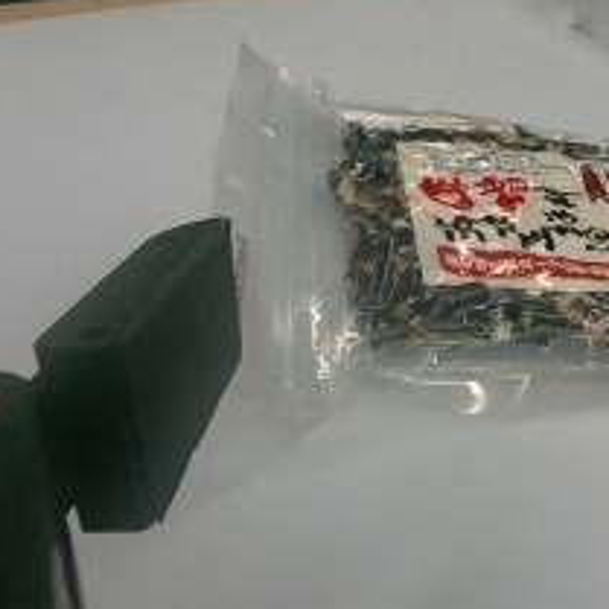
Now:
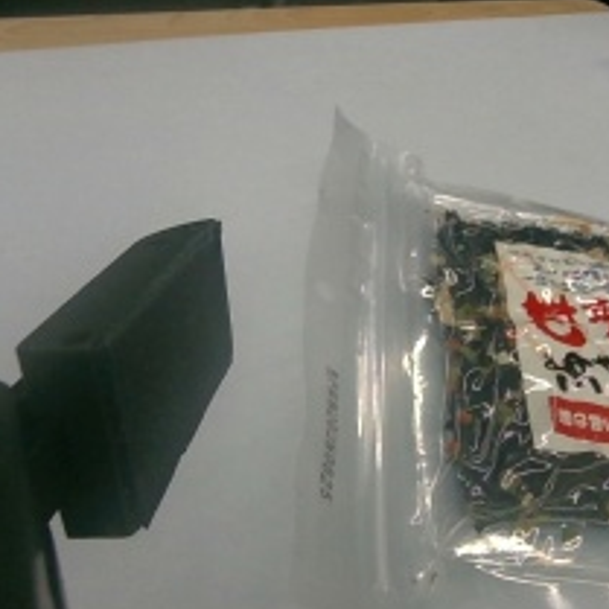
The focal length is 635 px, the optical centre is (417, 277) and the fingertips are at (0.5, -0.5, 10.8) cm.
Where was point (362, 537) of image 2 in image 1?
[271, 355]
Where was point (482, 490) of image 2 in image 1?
[377, 318]
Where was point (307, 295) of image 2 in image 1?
[217, 184]
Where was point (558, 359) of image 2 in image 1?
[447, 220]
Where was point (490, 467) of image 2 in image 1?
[385, 301]
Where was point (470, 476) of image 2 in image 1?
[366, 306]
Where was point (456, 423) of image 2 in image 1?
[355, 273]
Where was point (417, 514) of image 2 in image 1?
[322, 340]
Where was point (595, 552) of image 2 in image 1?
[478, 356]
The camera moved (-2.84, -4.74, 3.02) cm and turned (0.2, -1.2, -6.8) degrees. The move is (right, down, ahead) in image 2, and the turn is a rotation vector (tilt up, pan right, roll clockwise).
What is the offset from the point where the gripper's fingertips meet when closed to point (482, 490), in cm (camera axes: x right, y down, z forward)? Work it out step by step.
Same point in image 1: (377, 318)
Lens distortion: small
Without the rotation = (377, 318) rotated by (-0.2, 1.2, 6.8) degrees = (386, 316)
Parallax in y = 316 − 490 = -174 px
Pixels from centre = 316 − 277 = 39 px
Depth = (focal length × move down − pixels from centre × move ahead) ÷ parallax = (635 × (-4.74) − 39 × 3.02) ÷ (-174) = (-3009.9 − 117.78) ÷ (-174) = -3127.68 ÷ (-174) = 18.0 cm
Right of the camera = (x − centre x) × depth ÷ focal length = (482 − 417) × 18.0 ÷ 635 = 1.8 cm
Down from the camera = (y − centre y) × depth ÷ focal length = (490 − 277) × 18.0 ÷ 635 = 6.0 cm
Offset = (right, down, depth) − fingertips = (1.8, 6.0, 18.0) − (0.5, -0.5, 10.8) = (1.3, 6.5, 7.2) cm
Is that point where the fingertips would close? no
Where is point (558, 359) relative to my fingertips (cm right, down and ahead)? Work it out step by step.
Same point in image 1: (447, 220)
Lens distortion: small
Without the rotation = (447, 220) rotated by (-0.2, 1.2, 6.8) degrees = (467, 227)
Parallax in y = 227 − 359 = -132 px
Pixels from centre = 227 − 277 = -50 px
Depth = (focal length × move down − pixels from centre × move ahead) ÷ parallax = (635 × (-4.74) − (-50) × 3.02) ÷ (-132) = (-3009.9 − (-151)) ÷ (-132) = -2858.9 ÷ (-132) = 21.7 cm
Right of the camera = (x − centre x) × depth ÷ focal length = (558 − 417) × 21.7 ÷ 635 = 4.8 cm
Down from the camera = (y − centre y) × depth ÷ focal length = (359 − 277) × 21.7 ÷ 635 = 2.8 cm
Offset = (right, down, depth) − fingertips = (4.8, 2.8, 21.7) − (0.5, -0.5, 10.8) = (4.3, 3.3, 10.9) cm
Is that point where the fingertips would close? no
